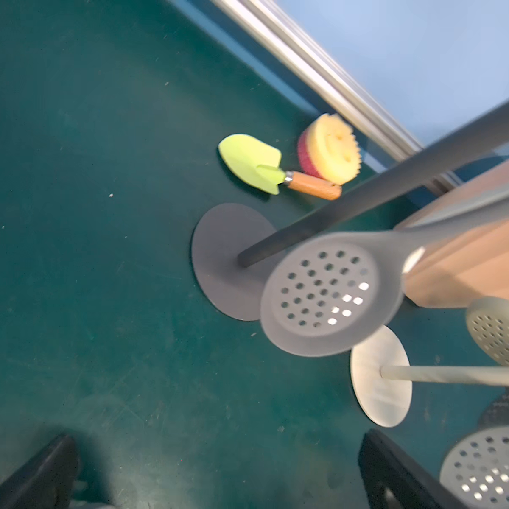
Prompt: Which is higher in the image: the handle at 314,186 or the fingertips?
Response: The handle at 314,186.

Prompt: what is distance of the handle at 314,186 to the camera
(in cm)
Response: 39.8 cm.

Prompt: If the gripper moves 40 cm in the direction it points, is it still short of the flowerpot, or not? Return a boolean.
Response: False

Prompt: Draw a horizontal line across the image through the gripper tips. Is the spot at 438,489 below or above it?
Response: Below.

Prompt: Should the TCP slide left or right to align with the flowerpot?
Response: Right.

